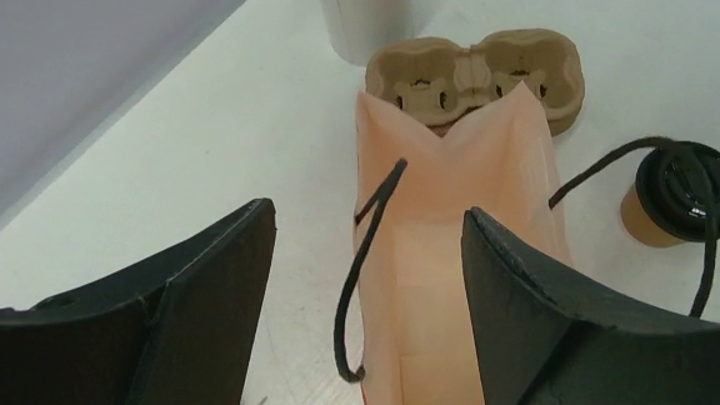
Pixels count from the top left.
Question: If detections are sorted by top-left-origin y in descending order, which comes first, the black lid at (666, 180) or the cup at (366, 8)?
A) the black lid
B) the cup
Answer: A

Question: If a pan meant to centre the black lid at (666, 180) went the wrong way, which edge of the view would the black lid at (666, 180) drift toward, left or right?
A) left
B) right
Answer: B

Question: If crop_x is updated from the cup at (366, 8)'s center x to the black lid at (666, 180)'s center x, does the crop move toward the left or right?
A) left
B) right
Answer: B

